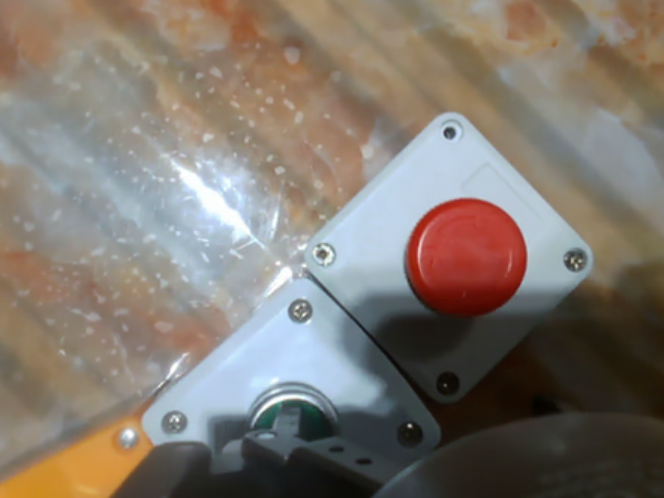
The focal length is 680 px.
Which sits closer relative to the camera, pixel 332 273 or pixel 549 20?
pixel 332 273

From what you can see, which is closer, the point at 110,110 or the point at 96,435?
the point at 96,435

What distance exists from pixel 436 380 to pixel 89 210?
159mm

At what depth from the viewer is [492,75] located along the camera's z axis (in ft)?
0.975

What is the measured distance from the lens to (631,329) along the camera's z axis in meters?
0.300

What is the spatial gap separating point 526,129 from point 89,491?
22.3 cm

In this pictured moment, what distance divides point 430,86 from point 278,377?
0.149 metres

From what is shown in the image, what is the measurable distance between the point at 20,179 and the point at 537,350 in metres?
0.231

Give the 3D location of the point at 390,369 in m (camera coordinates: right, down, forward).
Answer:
(0.019, 0.039, 0.219)

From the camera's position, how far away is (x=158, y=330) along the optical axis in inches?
11.13

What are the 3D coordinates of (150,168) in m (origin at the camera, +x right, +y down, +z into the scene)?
(-0.077, -0.034, 0.284)

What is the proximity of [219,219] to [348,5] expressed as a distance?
0.107m

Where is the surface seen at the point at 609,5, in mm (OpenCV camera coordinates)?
(120, -106, 302)

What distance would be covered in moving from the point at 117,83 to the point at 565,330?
0.219 m

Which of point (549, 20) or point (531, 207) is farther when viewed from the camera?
point (549, 20)

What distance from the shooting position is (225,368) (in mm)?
214

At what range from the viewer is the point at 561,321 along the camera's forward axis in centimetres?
29.8

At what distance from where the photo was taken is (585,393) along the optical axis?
0.298 metres

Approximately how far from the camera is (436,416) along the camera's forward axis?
0.960ft

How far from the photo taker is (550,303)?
224 millimetres

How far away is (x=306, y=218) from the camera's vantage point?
0.289 meters
